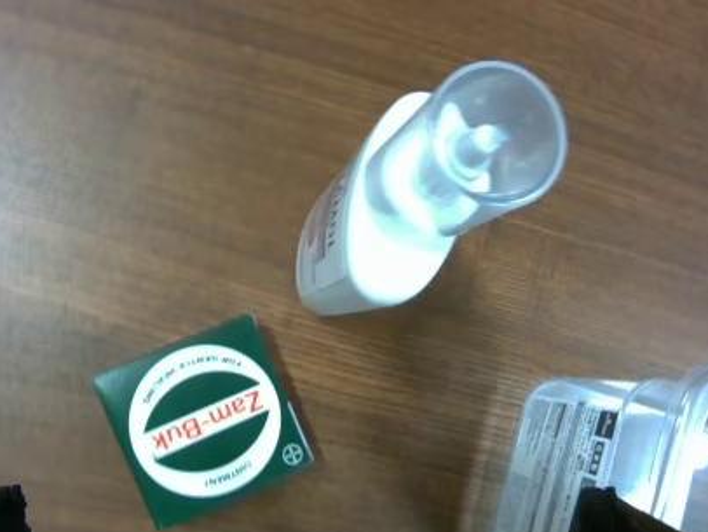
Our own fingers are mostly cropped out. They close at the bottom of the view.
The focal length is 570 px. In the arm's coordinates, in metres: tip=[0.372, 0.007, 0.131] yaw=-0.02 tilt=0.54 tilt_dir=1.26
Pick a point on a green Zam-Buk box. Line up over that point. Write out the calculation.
Green Zam-Buk box: pixel (199, 409)
Spot straight below the gripper: (247, 423)
Gap right in the picture: about -0.018 m
Gap up in the picture: about 0.007 m
Picture right, in the arm's axes = (cos(yaw), sin(yaw)) = (cos(-0.02), sin(-0.02)) = (1.000, -0.020)
Picture up, in the arm's axes = (-sin(yaw), cos(yaw)) = (0.020, 1.000)
Move = gap right * picture right + gap up * picture up = -0.018 * (1.000, -0.020) + 0.007 * (0.020, 1.000) = (-0.018, 0.007) m
Target = tip + move = (0.372, 0.007) + (-0.018, 0.007) = (0.354, 0.014) m
Length of the move = sqrt((-0.018)^2 + 0.007^2) = 0.019 m
Already lined up (within 0.02 m)? 0.019 < 0.02, so yes
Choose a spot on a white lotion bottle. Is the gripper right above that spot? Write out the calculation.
White lotion bottle: pixel (459, 159)
Spot straight below the gripper: (247, 423)
Gap right in the picture: about 0.036 m
Gap up in the picture: about 0.069 m
Picture right, in the arm's axes = (cos(yaw), sin(yaw)) = (cos(-0.02), sin(-0.02)) = (1.000, -0.020)
Picture up, in the arm's axes = (-sin(yaw), cos(yaw)) = (0.020, 1.000)
Move = gap right * picture right + gap up * picture up = 0.036 * (1.000, -0.020) + 0.069 * (0.020, 1.000) = (0.037, 0.068) m
Target = tip + move = (0.372, 0.007) + (0.037, 0.068) = (0.409, 0.075) m
Length of the move = sqrt(0.037^2 + 0.068^2) = 0.077 m
Lined up (within 0.02 m)? 0.077 >= 0.02, so no
